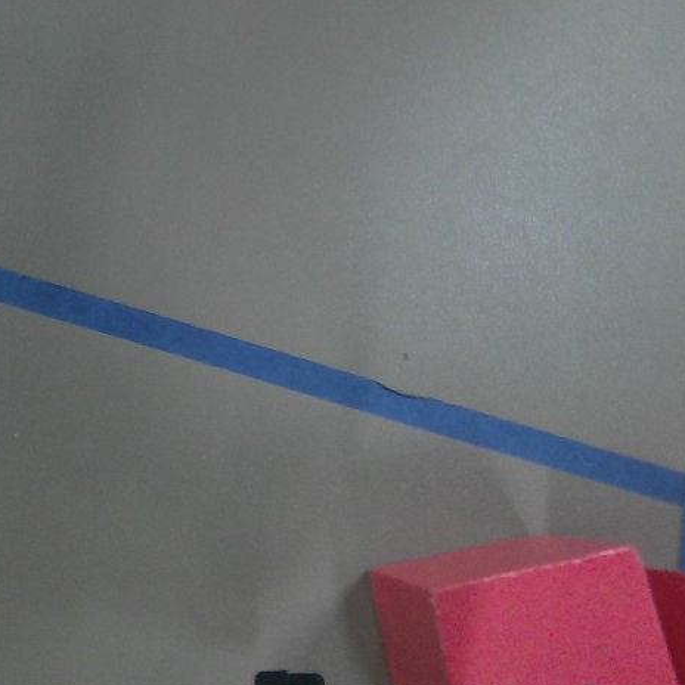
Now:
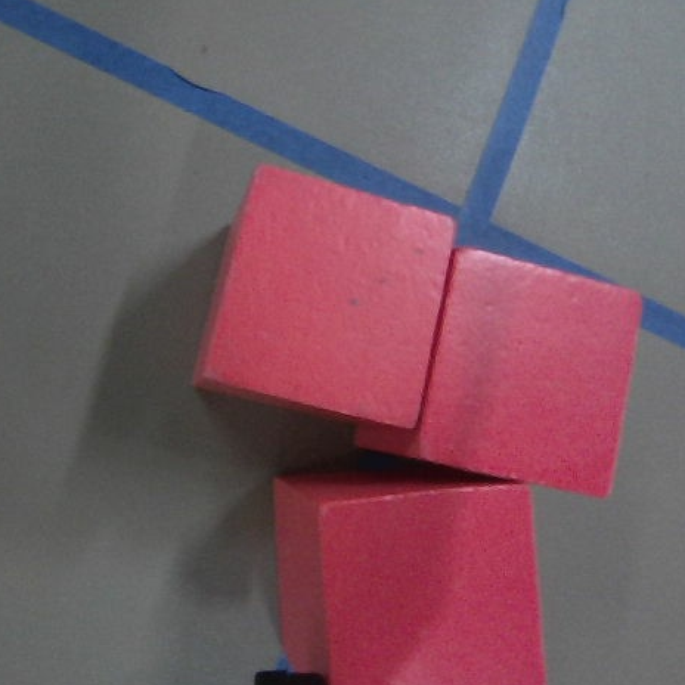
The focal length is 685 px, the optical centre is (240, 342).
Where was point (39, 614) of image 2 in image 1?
out of view
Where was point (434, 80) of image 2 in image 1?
[628, 347]
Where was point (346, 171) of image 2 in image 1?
[563, 457]
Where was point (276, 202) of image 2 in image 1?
[578, 577]
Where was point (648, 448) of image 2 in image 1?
out of view
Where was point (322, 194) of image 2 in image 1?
[621, 559]
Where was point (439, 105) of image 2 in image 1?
[638, 372]
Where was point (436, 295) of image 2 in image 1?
out of view
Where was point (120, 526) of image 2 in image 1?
out of view
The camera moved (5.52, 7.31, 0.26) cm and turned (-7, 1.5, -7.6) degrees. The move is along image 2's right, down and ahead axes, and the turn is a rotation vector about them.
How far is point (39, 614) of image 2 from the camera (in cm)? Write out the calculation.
Match in image 1: out of view, so can't triangulate
Depth by eye: about 18.6 cm
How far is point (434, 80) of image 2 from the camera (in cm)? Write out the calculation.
Match in image 1: (628, 347)
Lens distortion: small
With the camera's turn undone = (628, 347) rotated by (7, -1.5, 7.6) degrees = (607, 313)
Parallax in y = 313 - 80 = 233 px
Pixels from centre = 313 - 342 = -29 px
Depth = (focal length * move down - pixels from centre * move ahead) / parallax = (685 * 7.31 - (-29) * 0.26) / 233 = (5007.35 - (-7.54)) / 233 = 5014.89 / 233 = 21.5 cm
